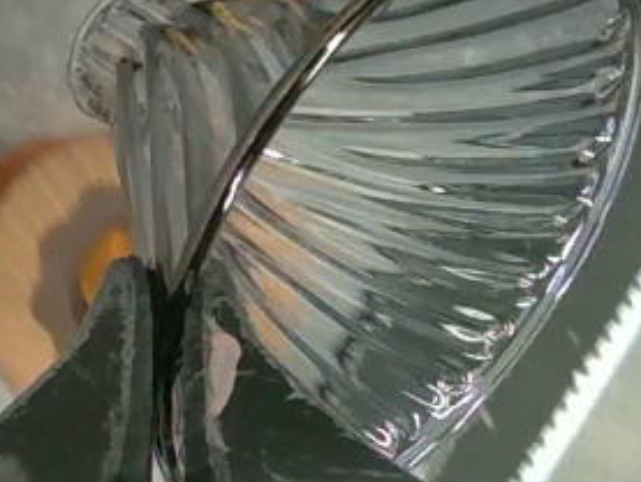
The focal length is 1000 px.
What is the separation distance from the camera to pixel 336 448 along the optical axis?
3.22 inches

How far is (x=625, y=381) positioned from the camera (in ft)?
1.842

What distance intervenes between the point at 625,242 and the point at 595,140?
1.234 ft

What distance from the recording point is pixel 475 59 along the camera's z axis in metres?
0.184

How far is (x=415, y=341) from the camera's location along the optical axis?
0.658ft

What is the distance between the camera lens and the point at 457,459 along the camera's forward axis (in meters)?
0.523

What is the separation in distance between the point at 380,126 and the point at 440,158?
0.044ft

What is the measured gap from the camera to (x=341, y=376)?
7.65 inches

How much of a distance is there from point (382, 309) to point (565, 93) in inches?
2.09

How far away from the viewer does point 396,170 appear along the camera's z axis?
0.648ft

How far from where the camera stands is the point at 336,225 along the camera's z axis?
19.9 centimetres

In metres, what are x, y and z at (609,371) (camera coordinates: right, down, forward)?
(0.148, 0.067, 0.556)

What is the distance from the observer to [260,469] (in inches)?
2.97

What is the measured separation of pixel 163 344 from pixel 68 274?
0.598 feet

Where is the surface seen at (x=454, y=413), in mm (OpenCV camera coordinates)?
(25, 32, 200)

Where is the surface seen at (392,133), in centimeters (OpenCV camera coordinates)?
(1.3, -2.1, 19.4)

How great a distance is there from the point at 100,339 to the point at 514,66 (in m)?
0.107
